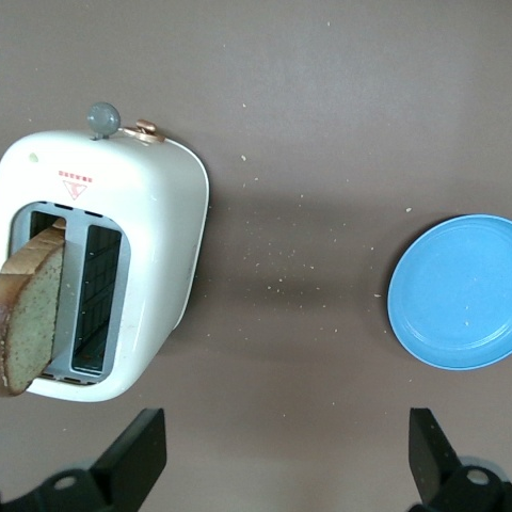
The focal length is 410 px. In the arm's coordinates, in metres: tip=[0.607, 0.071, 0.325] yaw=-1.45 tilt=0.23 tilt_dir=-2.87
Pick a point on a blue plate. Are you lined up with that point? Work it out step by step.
Blue plate: pixel (468, 292)
Where the gripper would land: (295, 226)
Error right in the picture ~ 0.212 m
Error up in the picture ~ -0.088 m
Picture right, in the arm's axes = (cos(yaw), sin(yaw)) = (cos(-1.45), sin(-1.45)) = (0.121, -0.993)
Picture up, in the arm's axes = (-sin(yaw), cos(yaw)) = (0.993, 0.121)
Move = error right * picture right + error up * picture up = 0.212 * (0.121, -0.993) + (-0.088) * (0.993, 0.121) = (-0.062, -0.221) m
Target = tip + move = (0.607, 0.071) + (-0.062, -0.221) = (0.545, -0.150) m
Distance to move = sqrt((-0.062)**2 + (-0.221)**2) = 0.230 m
Lined up (within 0.02 m)? 0.230 >= 0.02, so no
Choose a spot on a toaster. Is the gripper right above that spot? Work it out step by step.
Toaster: pixel (127, 189)
Where the gripper would land: (295, 226)
Error right in the picture ~ -0.119 m
Error up in the picture ~ 0.070 m
Picture right, in the arm's axes = (cos(yaw), sin(yaw)) = (cos(-1.45), sin(-1.45)) = (0.121, -0.993)
Picture up, in the arm's axes = (-sin(yaw), cos(yaw)) = (0.993, 0.121)
Move = error right * picture right + error up * picture up = -0.119 * (0.121, -0.993) + 0.070 * (0.993, 0.121) = (0.055, 0.127) m
Target = tip + move = (0.607, 0.071) + (0.055, 0.127) = (0.662, 0.198) m
Distance to move = sqrt(0.055**2 + 0.127**2) = 0.138 m
Lined up (within 0.02 m)? 0.138 >= 0.02, so no
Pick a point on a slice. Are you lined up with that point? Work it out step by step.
Slice: pixel (14, 319)
Where the gripper would land: (295, 226)
Error right in the picture ~ -0.180 m
Error up in the picture ~ -0.003 m
Picture right, in the arm's axes = (cos(yaw), sin(yaw)) = (cos(-1.45), sin(-1.45)) = (0.121, -0.993)
Picture up, in the arm's axes = (-sin(yaw), cos(yaw)) = (0.993, 0.121)
Move = error right * picture right + error up * picture up = -0.180 * (0.121, -0.993) + (-0.003) * (0.993, 0.121) = (-0.025, 0.178) m
Target = tip + move = (0.607, 0.071) + (-0.025, 0.178) = (0.582, 0.249) m
Distance to move = sqrt((-0.025)**2 + 0.178**2) = 0.180 m
Lined up (within 0.02 m)? 0.180 >= 0.02, so no
